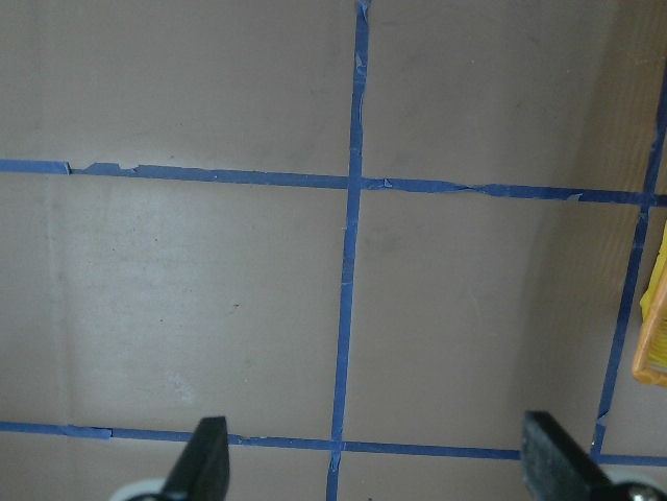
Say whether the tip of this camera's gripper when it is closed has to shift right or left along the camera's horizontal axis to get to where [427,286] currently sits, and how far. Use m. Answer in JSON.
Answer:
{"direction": "right", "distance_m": 0.063}

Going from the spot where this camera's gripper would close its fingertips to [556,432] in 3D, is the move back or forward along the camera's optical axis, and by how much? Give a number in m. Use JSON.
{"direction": "back", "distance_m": 0.031}

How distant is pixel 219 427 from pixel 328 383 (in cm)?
29.9

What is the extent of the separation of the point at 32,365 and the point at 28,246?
109mm

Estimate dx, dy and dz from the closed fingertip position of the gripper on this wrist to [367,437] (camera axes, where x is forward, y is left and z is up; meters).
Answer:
(0.278, -0.014, -0.113)

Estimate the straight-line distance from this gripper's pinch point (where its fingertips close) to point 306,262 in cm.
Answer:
25.0

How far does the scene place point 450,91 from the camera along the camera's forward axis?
0.371 m

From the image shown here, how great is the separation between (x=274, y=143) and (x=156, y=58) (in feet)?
0.356

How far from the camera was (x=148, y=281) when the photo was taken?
406 millimetres

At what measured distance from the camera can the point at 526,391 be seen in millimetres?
426

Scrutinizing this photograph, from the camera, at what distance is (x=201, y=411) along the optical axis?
0.433m

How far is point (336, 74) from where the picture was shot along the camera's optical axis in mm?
369

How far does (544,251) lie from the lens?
0.398 meters

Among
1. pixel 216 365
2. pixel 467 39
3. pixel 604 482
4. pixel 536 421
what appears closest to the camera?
pixel 604 482

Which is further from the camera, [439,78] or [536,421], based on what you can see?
[439,78]

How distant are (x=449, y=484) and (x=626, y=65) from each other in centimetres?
38.7

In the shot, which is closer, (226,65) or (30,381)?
(226,65)

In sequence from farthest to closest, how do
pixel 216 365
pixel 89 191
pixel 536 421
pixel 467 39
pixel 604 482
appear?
pixel 216 365 → pixel 89 191 → pixel 467 39 → pixel 536 421 → pixel 604 482

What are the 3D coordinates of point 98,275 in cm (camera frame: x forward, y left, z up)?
(40.5, 20.3, -2.3)

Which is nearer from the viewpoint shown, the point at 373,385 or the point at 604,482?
the point at 604,482

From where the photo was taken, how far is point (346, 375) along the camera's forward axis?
0.424 m

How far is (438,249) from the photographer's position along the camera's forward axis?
1.309ft

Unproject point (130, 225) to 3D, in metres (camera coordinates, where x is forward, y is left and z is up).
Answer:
(0.396, 0.172, 0.018)

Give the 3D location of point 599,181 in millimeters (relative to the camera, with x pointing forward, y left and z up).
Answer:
(385, -208, 53)

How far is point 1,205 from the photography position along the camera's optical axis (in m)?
0.392

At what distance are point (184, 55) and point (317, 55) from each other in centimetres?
10.1

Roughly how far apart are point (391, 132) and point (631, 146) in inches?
7.47
